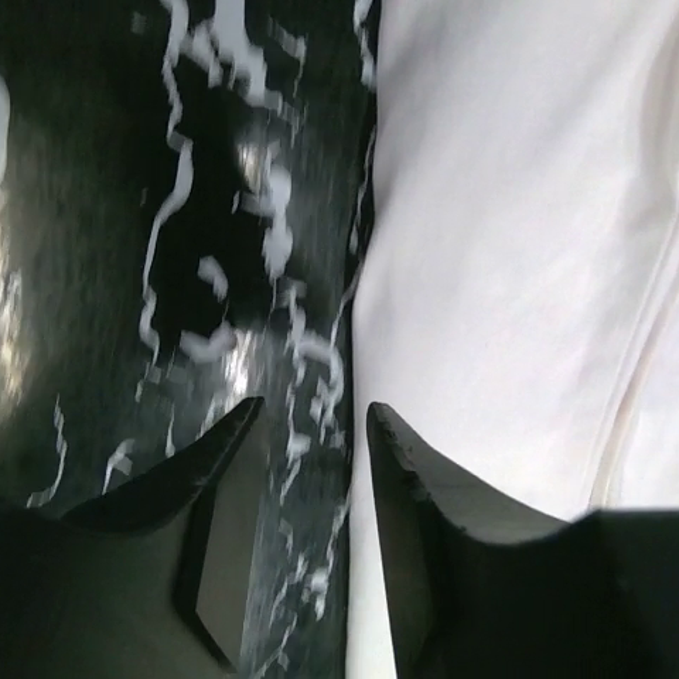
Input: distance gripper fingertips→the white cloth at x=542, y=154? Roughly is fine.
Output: Distance is 4 inches.
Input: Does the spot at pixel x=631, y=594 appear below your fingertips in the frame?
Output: Yes.
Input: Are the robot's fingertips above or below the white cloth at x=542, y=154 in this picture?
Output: In the picture, the robot's fingertips are below the white cloth at x=542, y=154.
